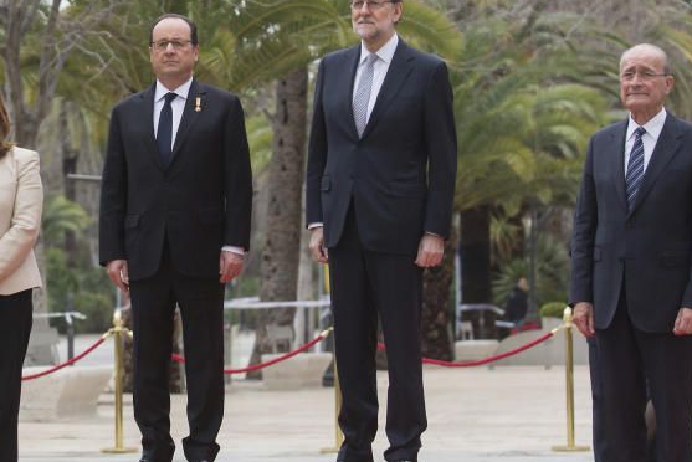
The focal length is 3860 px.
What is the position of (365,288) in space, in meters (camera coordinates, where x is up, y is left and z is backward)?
(-0.25, -0.08, -16.50)

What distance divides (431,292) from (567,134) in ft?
16.2

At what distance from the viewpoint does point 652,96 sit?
54.0ft

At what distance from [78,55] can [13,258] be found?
33338 millimetres

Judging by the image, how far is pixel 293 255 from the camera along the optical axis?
56.3m

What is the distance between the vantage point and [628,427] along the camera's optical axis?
16.5 metres

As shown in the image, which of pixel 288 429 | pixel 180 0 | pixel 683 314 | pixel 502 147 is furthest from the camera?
pixel 502 147

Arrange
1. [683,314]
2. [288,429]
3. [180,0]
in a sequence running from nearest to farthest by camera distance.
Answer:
[683,314], [288,429], [180,0]

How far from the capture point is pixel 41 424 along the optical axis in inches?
1562

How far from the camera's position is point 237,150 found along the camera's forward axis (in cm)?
1699

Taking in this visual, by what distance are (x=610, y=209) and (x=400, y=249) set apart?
977mm

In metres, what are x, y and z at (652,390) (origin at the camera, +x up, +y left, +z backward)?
(-0.67, -1.30, -16.40)

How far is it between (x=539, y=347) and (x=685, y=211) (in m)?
57.5

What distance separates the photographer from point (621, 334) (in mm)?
16499

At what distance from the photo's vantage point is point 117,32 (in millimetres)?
48657

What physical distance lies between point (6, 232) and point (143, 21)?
32105mm

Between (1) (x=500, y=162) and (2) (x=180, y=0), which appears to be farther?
(1) (x=500, y=162)

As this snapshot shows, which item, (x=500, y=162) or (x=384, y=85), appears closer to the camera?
(x=384, y=85)

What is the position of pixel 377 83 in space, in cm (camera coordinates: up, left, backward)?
(63, -13, -1661)

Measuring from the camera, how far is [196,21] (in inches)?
1955

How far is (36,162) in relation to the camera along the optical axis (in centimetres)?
1765

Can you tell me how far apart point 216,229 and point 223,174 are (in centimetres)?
31
